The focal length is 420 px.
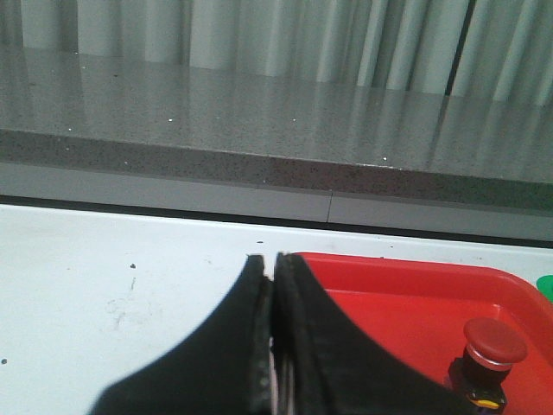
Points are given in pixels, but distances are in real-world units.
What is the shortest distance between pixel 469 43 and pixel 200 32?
0.687 meters

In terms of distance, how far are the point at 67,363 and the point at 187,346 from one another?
29.9cm

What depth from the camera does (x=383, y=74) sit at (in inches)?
44.98

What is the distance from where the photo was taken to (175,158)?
51.0cm

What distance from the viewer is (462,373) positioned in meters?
0.290

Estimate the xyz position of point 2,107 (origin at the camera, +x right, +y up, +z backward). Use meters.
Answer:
(-0.365, 0.107, -0.567)

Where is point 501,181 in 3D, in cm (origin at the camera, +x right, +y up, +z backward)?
(27.7, 0.9, -52.7)

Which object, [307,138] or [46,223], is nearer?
[46,223]

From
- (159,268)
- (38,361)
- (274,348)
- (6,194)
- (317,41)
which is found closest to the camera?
(274,348)

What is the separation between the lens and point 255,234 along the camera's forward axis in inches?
20.60

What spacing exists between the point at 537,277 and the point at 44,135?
599 millimetres

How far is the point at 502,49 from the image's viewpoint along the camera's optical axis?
110.9cm

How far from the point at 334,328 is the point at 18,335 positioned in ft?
1.129

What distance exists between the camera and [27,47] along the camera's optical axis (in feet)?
3.546

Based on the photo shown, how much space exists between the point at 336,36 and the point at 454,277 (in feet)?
2.637

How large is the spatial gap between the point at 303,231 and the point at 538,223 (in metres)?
0.312

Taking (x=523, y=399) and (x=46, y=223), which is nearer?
(x=523, y=399)

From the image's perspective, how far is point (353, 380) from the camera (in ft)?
0.209

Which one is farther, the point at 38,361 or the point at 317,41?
the point at 317,41

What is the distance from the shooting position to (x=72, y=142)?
0.499 m

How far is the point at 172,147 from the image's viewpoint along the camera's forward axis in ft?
1.653

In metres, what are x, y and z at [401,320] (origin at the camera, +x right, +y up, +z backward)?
(0.116, -0.124, -0.399)

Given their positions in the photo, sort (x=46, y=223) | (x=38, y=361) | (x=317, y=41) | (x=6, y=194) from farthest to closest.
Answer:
(x=317, y=41), (x=6, y=194), (x=46, y=223), (x=38, y=361)
